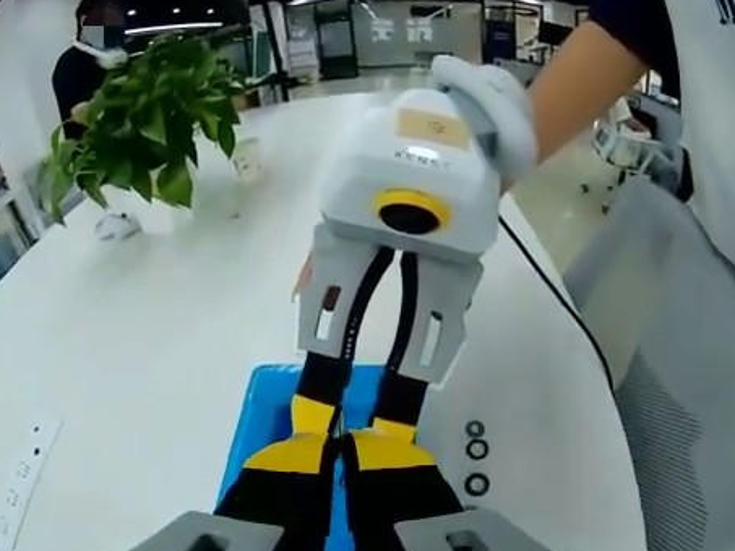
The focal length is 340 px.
The spot at (57, 138) vs the spot at (141, 243): is the first one nearer the camera?
yep

the depth at the spot at (171, 452)? Use a full sentence.
Measured from the camera, the spot at (171, 452) is 23.5 cm away.

For the spot at (213, 355) and the spot at (90, 506), whose distance to the camera is larger? Use a full sentence.
Comparing the spot at (213, 355) with the spot at (90, 506), the object at greater depth is the spot at (213, 355).

From where the camera stands, is the spot at (273, 545) or the spot at (224, 433) closer? Use a full sentence.
Of the spot at (273, 545) and the spot at (224, 433), the shallower in depth is the spot at (273, 545).

